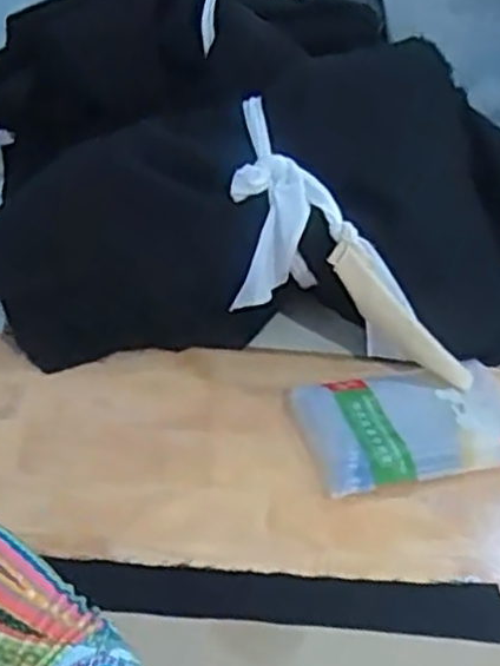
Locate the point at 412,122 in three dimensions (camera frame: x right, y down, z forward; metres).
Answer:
(0.146, -0.190, 0.769)

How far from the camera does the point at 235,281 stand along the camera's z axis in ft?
2.255

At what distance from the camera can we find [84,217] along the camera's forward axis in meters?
0.681

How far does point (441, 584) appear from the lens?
1.753ft

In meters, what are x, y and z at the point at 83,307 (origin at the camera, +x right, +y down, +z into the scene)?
(-0.134, -0.021, 0.674)

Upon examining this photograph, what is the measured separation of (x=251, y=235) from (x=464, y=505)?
10.58 inches

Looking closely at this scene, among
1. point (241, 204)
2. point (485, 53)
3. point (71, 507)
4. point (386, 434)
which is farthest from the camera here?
point (485, 53)

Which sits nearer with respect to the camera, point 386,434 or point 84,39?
point 386,434

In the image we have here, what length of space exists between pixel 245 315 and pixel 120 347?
105 millimetres

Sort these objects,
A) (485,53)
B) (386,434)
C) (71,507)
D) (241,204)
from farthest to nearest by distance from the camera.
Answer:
1. (485,53)
2. (241,204)
3. (386,434)
4. (71,507)

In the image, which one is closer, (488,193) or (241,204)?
(241,204)

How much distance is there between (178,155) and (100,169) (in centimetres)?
6.4

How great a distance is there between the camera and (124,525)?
55.0 cm

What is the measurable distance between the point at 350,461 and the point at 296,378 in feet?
0.344

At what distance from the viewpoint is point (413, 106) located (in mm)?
764

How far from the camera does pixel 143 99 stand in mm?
773

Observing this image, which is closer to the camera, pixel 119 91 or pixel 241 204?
pixel 241 204

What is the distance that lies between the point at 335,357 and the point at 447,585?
0.758 feet

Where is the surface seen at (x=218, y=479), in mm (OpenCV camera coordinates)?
(-22, 104, 592)

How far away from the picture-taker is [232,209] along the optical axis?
0.684 metres

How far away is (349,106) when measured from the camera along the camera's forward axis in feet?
2.603

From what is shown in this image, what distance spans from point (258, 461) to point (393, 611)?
14.9 cm

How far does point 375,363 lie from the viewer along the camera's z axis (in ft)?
2.286
